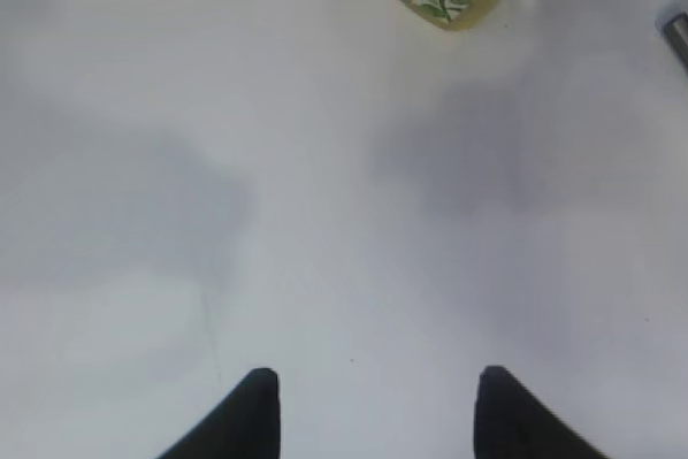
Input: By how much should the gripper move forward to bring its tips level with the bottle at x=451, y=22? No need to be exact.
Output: Around 6 in to go.
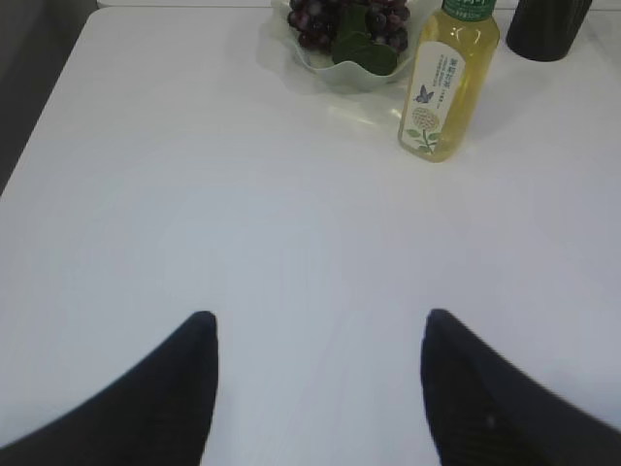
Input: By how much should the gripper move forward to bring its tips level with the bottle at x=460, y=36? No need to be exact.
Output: Around 11 in to go.
